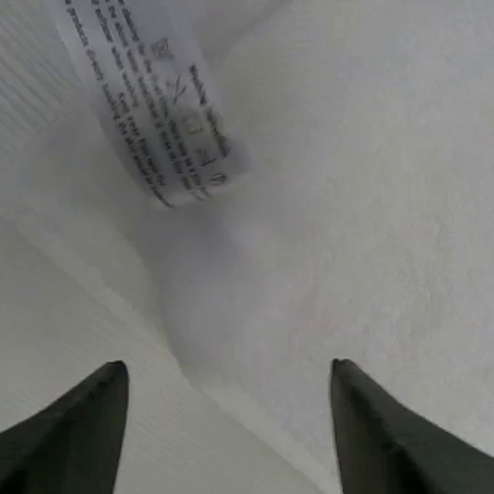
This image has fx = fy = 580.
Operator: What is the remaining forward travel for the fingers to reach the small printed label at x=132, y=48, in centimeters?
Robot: Roughly 8 cm.
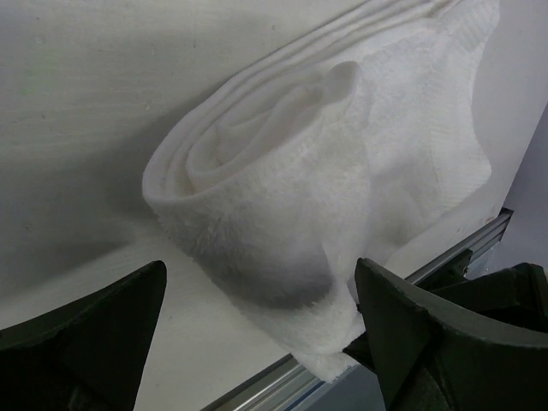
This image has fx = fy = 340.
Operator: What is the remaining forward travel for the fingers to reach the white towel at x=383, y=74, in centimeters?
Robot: Roughly 14 cm.
